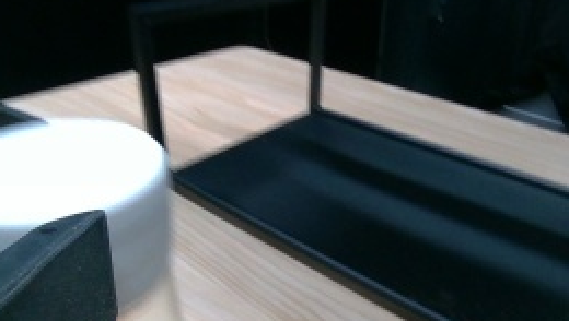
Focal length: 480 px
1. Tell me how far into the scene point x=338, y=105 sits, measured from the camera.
47.9cm
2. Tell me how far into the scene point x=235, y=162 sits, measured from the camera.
35.7cm
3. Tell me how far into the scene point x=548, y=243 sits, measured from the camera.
28.0cm
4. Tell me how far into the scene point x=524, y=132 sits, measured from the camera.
44.4cm
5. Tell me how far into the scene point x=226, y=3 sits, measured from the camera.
28.9cm
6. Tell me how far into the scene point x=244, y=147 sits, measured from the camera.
38.2cm
